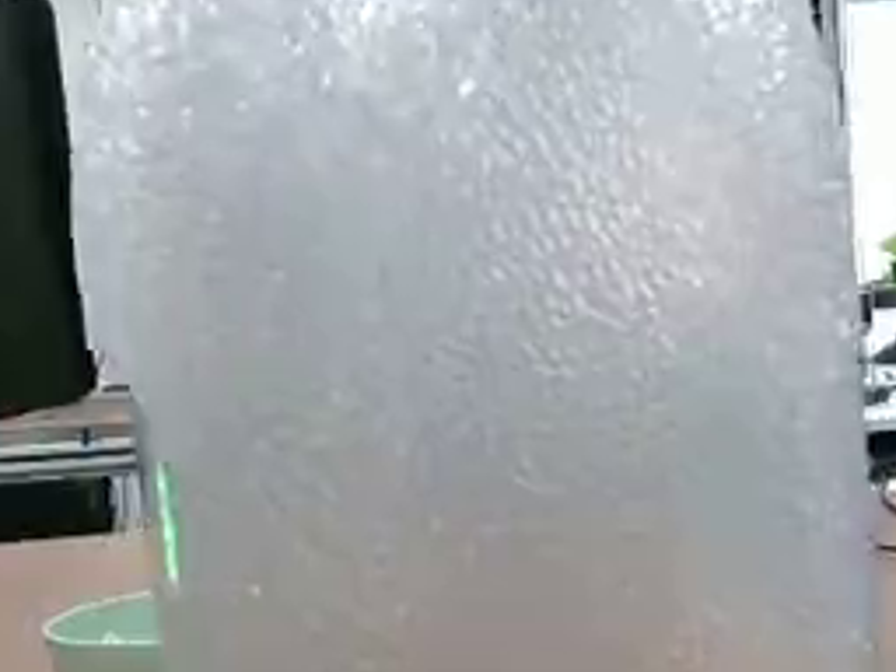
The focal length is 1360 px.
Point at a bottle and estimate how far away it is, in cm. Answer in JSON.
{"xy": [526, 533], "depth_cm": 12.9}
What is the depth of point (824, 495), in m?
0.140
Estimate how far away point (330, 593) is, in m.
0.132
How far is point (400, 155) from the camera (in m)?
0.125
